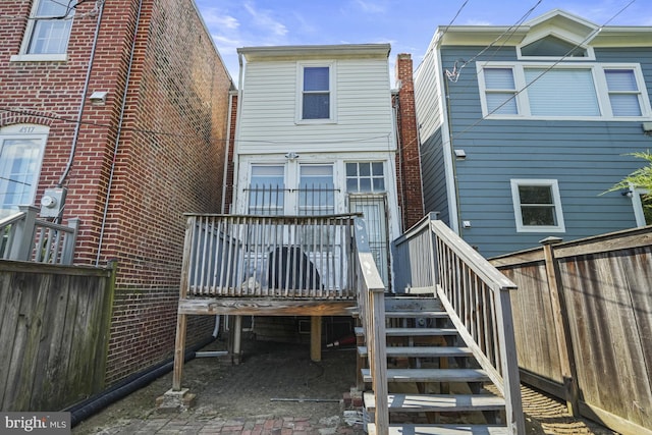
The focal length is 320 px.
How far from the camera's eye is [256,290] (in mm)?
4324

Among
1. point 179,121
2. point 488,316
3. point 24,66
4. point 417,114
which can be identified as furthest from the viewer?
point 417,114

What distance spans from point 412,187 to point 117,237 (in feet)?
21.2

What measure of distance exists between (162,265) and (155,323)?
3.34 ft

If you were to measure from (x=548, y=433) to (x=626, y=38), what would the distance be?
910 cm

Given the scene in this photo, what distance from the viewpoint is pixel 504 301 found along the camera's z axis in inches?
98.1

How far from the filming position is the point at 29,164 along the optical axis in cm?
486

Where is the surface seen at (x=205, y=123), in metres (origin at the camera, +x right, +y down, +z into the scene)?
(-2.99, -2.32, 8.00)

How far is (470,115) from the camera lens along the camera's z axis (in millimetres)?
7332

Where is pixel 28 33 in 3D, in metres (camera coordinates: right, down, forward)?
(-5.01, -3.10, 5.43)

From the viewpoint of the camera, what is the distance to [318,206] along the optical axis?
6.96 meters

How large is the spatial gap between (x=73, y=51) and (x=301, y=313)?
18.2ft

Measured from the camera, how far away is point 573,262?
351cm

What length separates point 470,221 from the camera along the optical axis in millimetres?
6781

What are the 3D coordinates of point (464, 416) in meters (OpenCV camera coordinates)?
(1.37, 1.98, 3.21)

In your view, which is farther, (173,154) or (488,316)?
(173,154)

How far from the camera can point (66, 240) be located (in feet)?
13.8

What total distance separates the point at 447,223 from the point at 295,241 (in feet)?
13.0

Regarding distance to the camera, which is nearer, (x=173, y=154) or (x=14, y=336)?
(x=14, y=336)

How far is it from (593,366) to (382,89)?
6419 mm

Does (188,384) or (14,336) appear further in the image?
(188,384)

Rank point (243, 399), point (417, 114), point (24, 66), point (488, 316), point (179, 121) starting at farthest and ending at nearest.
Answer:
1. point (417, 114)
2. point (179, 121)
3. point (24, 66)
4. point (243, 399)
5. point (488, 316)

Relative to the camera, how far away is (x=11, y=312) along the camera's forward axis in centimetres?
308
